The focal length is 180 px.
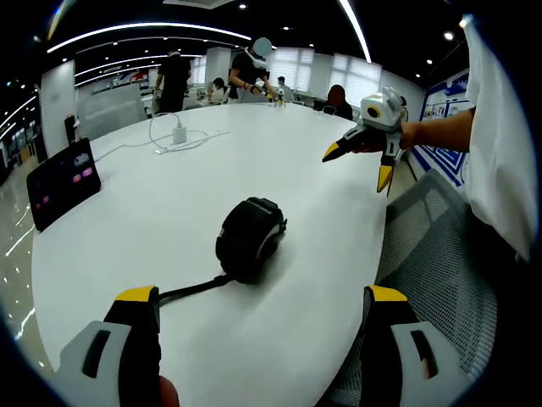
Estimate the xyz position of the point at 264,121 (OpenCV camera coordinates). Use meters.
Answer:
(-0.008, -0.419, 0.822)

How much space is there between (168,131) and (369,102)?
703 millimetres

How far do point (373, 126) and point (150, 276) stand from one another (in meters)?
0.442

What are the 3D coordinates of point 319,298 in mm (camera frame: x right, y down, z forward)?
(65, 112, 192)

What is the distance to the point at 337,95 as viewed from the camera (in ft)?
5.181

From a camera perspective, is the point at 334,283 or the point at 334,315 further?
the point at 334,283

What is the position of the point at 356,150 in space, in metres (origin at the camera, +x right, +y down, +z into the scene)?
(0.191, -0.117, 0.331)

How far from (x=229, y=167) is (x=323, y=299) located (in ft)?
1.113

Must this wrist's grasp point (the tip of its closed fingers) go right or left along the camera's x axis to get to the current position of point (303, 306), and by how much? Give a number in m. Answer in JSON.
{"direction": "right", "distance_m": 0.040}

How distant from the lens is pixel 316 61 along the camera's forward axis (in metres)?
4.248

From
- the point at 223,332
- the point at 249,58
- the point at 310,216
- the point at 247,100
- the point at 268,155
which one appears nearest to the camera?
the point at 223,332

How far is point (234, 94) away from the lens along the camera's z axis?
1442mm

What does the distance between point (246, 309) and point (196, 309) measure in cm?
5.5

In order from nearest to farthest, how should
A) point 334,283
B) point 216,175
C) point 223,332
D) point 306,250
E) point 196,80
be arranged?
point 223,332, point 334,283, point 306,250, point 216,175, point 196,80

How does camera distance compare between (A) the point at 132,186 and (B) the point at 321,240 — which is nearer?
(B) the point at 321,240

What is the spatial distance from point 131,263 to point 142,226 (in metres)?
0.070

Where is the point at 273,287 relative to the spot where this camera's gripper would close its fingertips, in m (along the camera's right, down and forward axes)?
(0.006, 0.038, 0.085)

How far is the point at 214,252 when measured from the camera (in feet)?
0.748

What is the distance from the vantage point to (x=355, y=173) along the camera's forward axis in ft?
1.600

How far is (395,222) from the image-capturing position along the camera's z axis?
341 millimetres

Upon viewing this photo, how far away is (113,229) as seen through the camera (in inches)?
8.66

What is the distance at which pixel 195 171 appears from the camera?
380mm

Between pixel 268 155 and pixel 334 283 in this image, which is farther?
pixel 268 155

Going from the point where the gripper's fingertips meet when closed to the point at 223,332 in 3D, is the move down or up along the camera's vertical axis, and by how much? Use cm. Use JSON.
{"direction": "down", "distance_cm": 7.2}

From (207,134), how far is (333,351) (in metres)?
0.679

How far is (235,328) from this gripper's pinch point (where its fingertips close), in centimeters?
8.7

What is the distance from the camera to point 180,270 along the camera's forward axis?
19.8 centimetres
